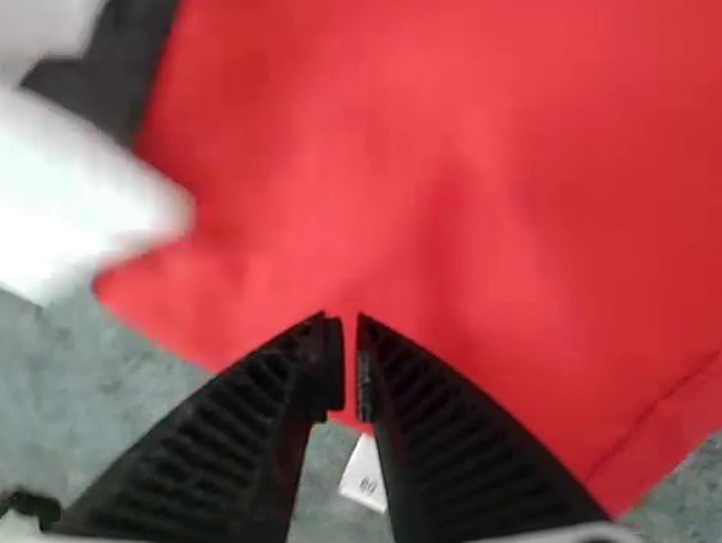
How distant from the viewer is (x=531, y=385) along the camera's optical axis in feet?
0.628

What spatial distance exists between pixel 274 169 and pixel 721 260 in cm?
11.2

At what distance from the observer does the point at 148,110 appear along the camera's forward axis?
0.537 ft

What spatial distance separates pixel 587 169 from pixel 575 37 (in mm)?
31

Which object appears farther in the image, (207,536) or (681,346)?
(681,346)

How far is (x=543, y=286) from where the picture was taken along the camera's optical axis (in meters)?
0.176

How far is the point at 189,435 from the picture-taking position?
0.101 meters

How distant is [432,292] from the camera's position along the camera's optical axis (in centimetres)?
18.0

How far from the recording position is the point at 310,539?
0.236 m

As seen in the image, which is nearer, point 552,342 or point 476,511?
point 476,511

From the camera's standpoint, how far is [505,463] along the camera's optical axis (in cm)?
9.4

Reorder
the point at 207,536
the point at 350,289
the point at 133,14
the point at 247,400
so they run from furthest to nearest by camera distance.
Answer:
1. the point at 350,289
2. the point at 133,14
3. the point at 247,400
4. the point at 207,536

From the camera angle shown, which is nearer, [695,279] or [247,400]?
[247,400]

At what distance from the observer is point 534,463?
9.3cm

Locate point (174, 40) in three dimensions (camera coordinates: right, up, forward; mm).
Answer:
(-42, 52, 155)

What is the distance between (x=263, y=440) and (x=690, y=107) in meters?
0.119

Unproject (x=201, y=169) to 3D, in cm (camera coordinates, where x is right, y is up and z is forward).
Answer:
(-3.9, 2.5, 16.9)

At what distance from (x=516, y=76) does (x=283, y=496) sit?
0.334 feet

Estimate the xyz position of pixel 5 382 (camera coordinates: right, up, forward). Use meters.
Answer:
(-0.105, -0.033, 0.210)

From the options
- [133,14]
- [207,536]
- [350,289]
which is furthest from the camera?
[350,289]

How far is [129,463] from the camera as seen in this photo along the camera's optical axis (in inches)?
3.72

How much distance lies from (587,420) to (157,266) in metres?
0.125
